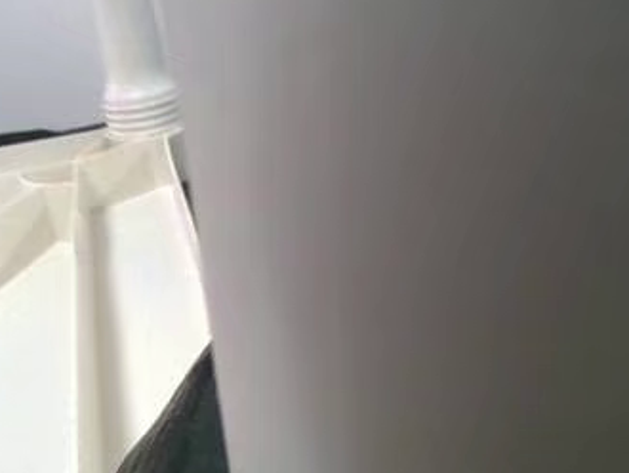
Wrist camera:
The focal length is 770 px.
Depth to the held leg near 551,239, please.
45 mm.
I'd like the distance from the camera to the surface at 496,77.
42 mm.
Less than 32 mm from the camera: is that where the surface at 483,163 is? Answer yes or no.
No.
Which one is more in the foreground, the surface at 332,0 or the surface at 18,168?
The surface at 332,0.
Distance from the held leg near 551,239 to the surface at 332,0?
19 mm.
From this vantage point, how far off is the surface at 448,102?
43 mm.
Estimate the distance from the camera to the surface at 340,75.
45 mm.
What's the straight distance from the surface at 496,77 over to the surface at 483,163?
5 mm.
